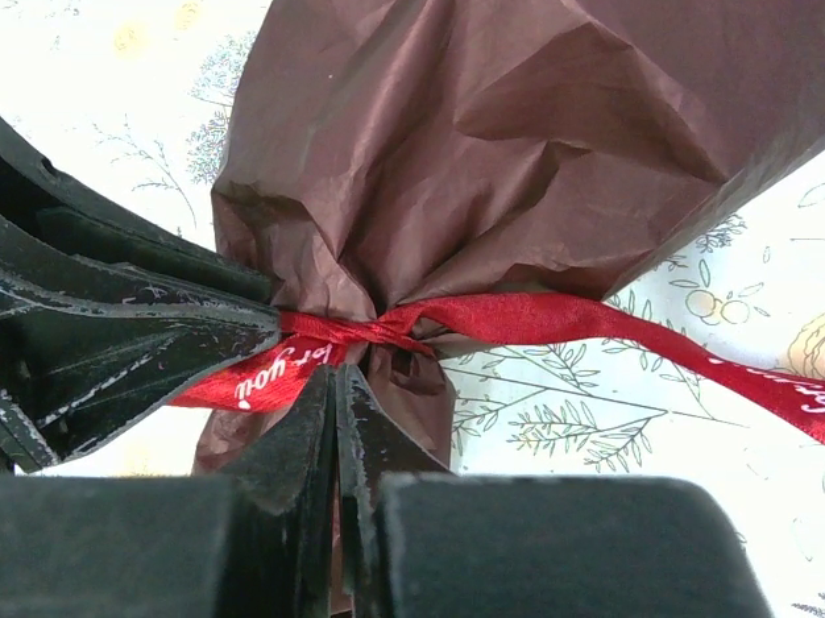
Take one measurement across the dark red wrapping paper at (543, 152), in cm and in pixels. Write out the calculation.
True size ~ 19.2 cm
Endpoints: (227, 152), (817, 152)
Size in pixels = 817 - 227 = 590 px
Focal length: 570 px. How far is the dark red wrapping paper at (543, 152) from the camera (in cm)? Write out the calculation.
Depth = focal length * true size / size in pixels = 570 * 19.2 / 590 = 18.5 cm
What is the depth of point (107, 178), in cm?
31.5
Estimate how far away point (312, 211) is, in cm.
18.7
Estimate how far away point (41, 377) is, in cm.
15.5
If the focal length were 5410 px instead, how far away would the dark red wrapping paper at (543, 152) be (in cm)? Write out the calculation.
Depth = focal length * true size / size in pixels = 5410 * 19.2 / 590 = 176.1 cm
